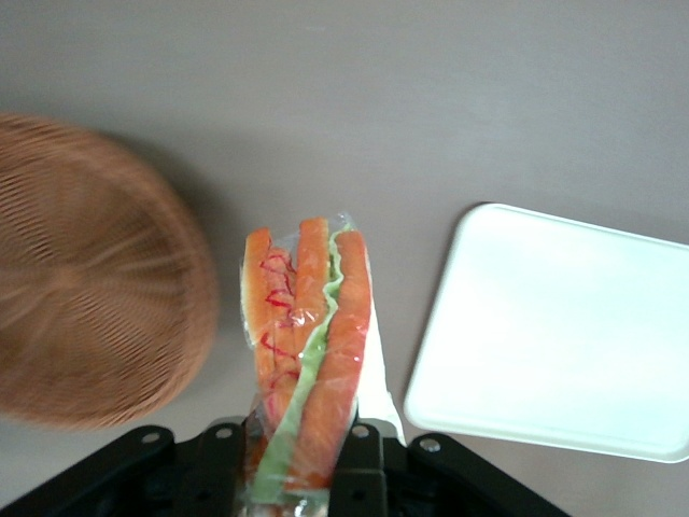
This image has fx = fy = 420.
measured depth of the point at (472, 136): 388 millimetres.
pixel of the sandwich: (308, 355)
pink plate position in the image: Not visible.
reddish-brown woven basket position in the image: (86, 280)
the cream tray located at (561, 335) camera range: 459 millimetres.
range the point at (34, 414) to the point at (253, 282): 400 millimetres.
